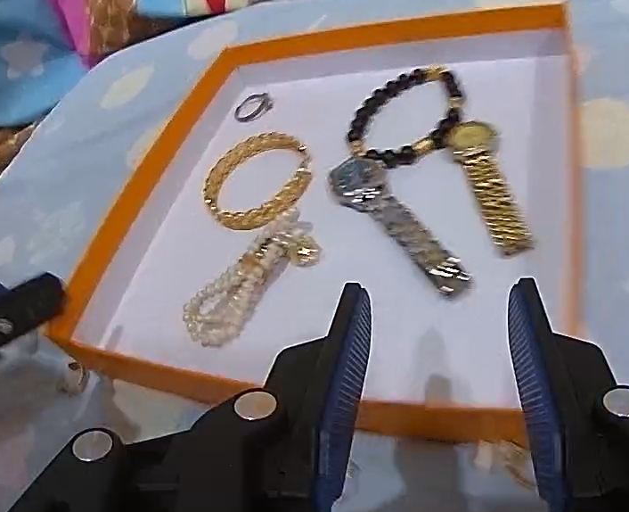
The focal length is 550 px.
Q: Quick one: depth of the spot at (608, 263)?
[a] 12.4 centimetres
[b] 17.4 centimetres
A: b
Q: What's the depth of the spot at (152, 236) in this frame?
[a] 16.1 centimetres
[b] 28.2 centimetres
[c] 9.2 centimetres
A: b
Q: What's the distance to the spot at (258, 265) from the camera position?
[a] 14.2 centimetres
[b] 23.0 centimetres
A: b
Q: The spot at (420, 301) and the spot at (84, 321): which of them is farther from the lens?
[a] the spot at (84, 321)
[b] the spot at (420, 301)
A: a
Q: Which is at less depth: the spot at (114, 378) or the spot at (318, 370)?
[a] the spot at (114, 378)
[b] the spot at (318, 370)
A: b
